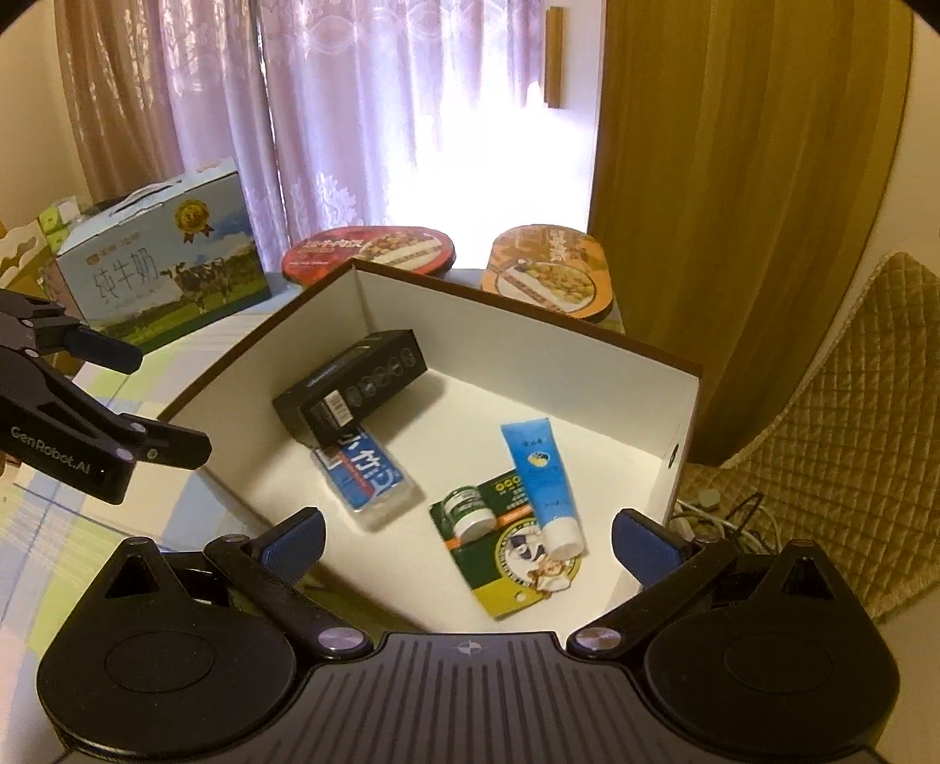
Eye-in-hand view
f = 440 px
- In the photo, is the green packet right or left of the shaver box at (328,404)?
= right
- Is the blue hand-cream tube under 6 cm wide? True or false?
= true
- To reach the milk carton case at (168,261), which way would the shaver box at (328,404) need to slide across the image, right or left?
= left
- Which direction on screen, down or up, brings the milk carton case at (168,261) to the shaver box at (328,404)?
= down
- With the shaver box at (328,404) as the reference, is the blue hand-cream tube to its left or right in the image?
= right
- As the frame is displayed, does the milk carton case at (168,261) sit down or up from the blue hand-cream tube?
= up
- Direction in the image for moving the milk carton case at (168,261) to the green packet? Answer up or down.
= down
